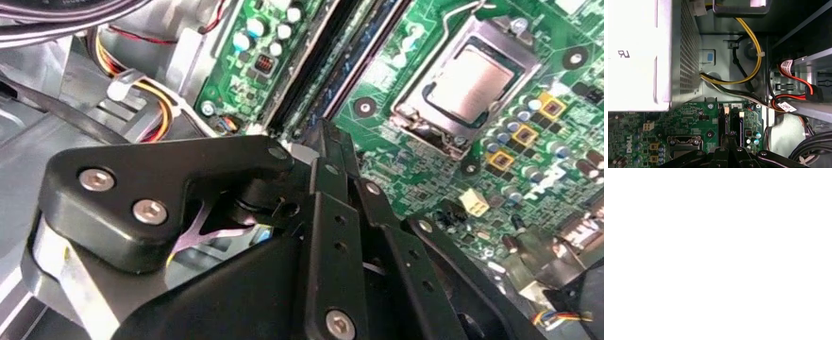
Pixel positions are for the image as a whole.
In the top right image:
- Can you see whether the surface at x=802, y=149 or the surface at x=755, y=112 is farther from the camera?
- the surface at x=755, y=112
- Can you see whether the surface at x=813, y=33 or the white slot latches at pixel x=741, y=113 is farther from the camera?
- the white slot latches at pixel x=741, y=113
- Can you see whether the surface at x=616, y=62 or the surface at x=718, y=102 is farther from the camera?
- the surface at x=718, y=102
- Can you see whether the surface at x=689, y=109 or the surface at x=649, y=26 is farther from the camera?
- the surface at x=689, y=109
